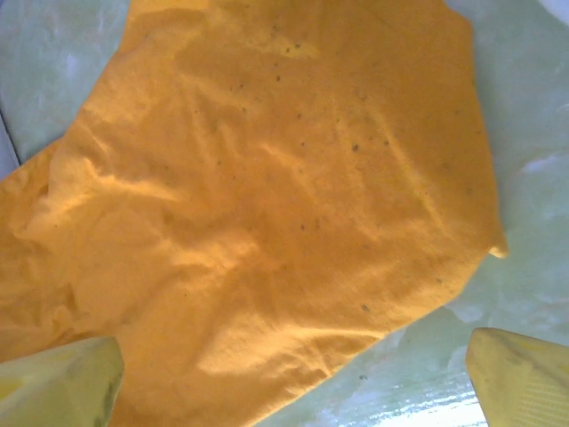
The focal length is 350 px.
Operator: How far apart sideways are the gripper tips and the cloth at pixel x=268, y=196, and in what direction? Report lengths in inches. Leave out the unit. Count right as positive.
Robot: -0.5
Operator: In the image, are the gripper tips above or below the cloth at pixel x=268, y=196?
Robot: below
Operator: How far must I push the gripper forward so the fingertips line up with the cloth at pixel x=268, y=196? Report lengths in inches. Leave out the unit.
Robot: 5.0
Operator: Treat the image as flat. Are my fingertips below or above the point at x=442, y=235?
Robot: below
